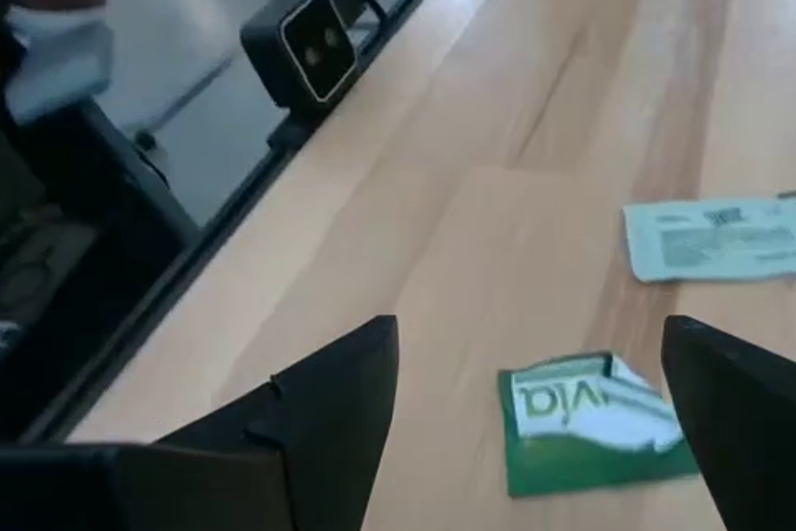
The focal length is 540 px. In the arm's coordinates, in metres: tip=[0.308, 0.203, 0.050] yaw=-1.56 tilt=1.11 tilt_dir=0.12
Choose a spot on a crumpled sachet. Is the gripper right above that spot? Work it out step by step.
Crumpled sachet: at (595, 424)
Going straight down, the gripper lands at: (555, 444)
Error right in the image ≈ 0.012 m
Error up in the image ≈ 0.005 m
Image right, in the arm's axes = (cos(yaw), sin(yaw)) = (cos(-1.56), sin(-1.56)) = (0.011, -1.000)
Image up, in the arm's axes = (-sin(yaw), cos(yaw)) = (1.000, 0.011)
Move = error right · image right + error up · image up = 0.012 · (0.011, -1.000) + 0.005 · (1.000, 0.011) = (0.005, -0.012) m
Goal = tip + move = (0.308, 0.203) + (0.005, -0.012) = (0.313, 0.191) m
Length of the move = √(0.005² + (-0.012)²) = 0.013 m
Lined up (within 0.02 m)? 0.013 < 0.02, so yes
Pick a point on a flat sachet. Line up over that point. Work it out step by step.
Flat sachet: at (724, 234)
Going straight down, the gripper lands at: (555, 444)
Error right in the image ≈ 0.065 m
Error up in the image ≈ 0.067 m
Image right, in the arm's axes = (cos(yaw), sin(yaw)) = (cos(-1.56), sin(-1.56)) = (0.011, -1.000)
Image up, in the arm's axes = (-sin(yaw), cos(yaw)) = (1.000, 0.011)
Move = error right · image right + error up · image up = 0.065 · (0.011, -1.000) + 0.067 · (1.000, 0.011) = (0.068, -0.064) m
Goal = tip + move = (0.308, 0.203) + (0.068, -0.064) = (0.376, 0.139) m
Length of the move = √(0.068² + (-0.064)²) = 0.093 m
Lined up to begin with (within 0.02 m)? 0.093 ≥ 0.02, so no
